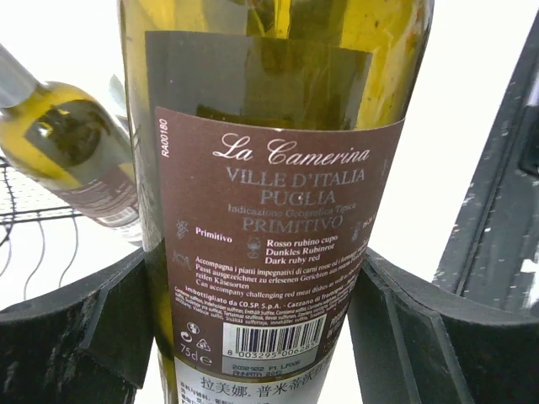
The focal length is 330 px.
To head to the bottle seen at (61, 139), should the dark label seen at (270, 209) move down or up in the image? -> Up
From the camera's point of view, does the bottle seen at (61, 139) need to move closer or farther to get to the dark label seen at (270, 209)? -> Closer
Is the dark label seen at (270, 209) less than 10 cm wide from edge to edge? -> Yes
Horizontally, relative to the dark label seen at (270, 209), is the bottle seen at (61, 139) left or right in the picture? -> Left
